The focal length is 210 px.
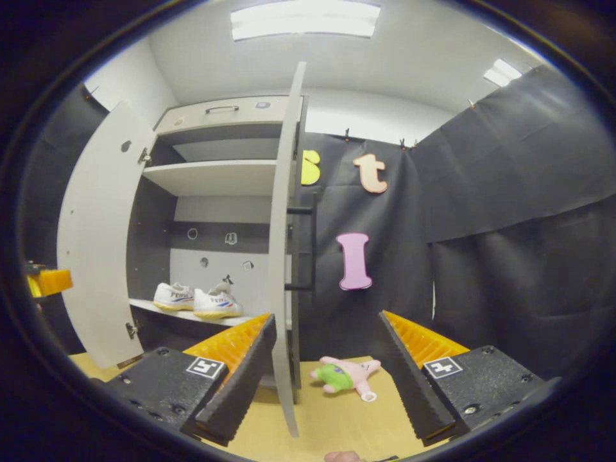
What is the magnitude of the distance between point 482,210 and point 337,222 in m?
0.744

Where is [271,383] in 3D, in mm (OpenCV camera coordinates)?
(-106, 441, 381)

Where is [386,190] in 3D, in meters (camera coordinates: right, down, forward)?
(0.457, -0.274, 1.118)

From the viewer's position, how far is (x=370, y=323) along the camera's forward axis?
0.959 m

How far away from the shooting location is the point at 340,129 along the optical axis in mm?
1262

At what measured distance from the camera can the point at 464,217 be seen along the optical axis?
0.778 meters

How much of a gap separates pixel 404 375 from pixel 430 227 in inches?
45.12

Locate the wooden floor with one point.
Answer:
(328, 417)

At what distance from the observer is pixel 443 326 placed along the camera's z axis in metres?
0.857

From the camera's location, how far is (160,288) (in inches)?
15.69

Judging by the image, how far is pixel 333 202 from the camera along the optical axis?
110.7 cm

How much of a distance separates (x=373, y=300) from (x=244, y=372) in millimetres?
1044

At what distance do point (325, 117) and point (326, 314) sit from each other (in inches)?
58.66

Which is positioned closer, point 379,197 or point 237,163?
point 237,163

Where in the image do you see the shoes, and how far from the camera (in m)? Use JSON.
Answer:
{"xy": [173, 296], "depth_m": 0.413}

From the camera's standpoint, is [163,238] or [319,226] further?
[319,226]

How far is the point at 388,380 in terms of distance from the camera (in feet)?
1.848

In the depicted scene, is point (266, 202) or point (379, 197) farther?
point (379, 197)

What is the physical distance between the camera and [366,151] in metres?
1.184
